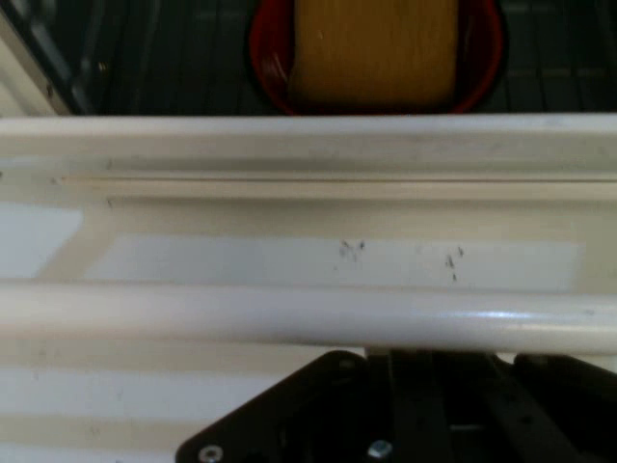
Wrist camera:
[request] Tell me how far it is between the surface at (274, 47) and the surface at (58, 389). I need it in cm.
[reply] ~26.2 centimeters
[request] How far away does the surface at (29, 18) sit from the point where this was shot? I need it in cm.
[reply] I'd say 33.4 centimeters.
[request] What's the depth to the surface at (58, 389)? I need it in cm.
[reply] Maybe 38.5 centimeters.
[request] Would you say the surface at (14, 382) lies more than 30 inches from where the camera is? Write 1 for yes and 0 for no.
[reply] 0
